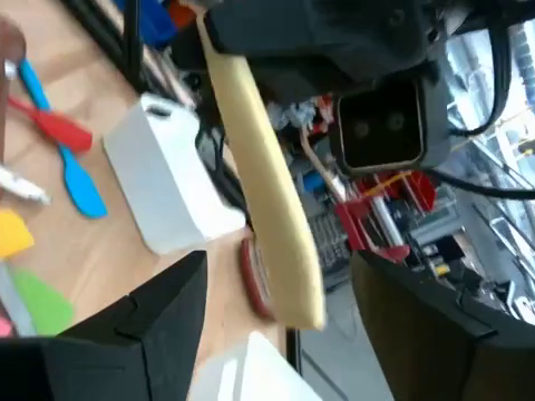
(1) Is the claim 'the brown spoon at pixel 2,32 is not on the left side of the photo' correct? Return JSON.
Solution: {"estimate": "no"}
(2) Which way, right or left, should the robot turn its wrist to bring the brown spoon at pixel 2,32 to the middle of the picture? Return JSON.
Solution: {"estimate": "left"}
